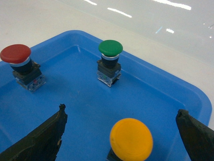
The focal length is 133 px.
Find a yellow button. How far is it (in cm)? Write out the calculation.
Position in the image: (131, 137)
Opposite edges: (110, 139), (152, 139)
Apparent size = 152 - 110 = 42 px
Real size ≈ 3.8 cm
Distance = focal length * real size / apparent size = 133 * 3.8 / 42 = 12.0 cm
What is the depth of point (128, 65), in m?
0.269
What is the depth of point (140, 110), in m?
0.221
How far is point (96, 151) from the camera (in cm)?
17.5
